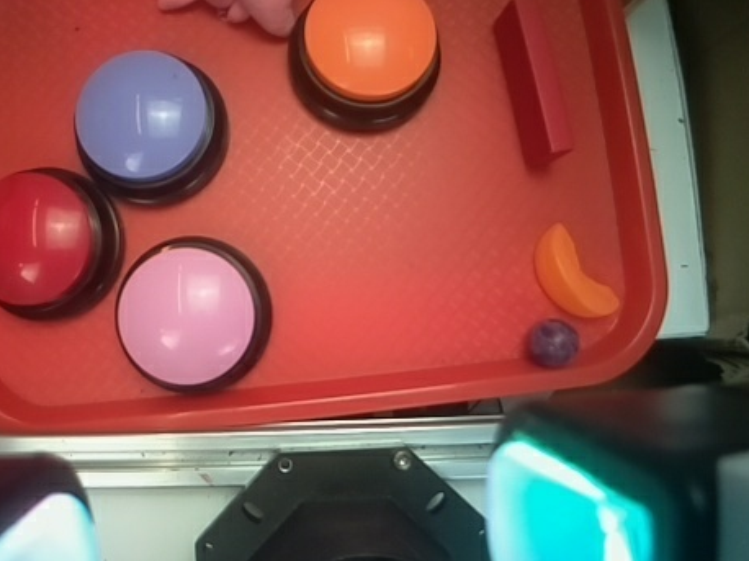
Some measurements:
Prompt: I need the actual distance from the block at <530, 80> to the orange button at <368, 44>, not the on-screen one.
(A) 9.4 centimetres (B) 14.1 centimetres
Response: A

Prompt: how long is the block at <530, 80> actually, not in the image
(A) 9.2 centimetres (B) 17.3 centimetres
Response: A

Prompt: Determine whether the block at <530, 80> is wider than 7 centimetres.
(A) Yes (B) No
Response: B

